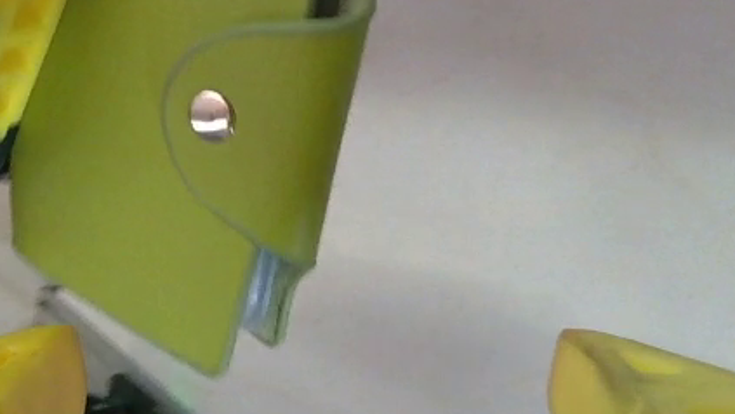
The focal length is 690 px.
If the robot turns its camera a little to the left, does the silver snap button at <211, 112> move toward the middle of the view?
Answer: yes
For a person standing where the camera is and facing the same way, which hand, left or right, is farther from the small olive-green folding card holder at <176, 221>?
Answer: right
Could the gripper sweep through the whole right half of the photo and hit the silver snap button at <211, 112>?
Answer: no
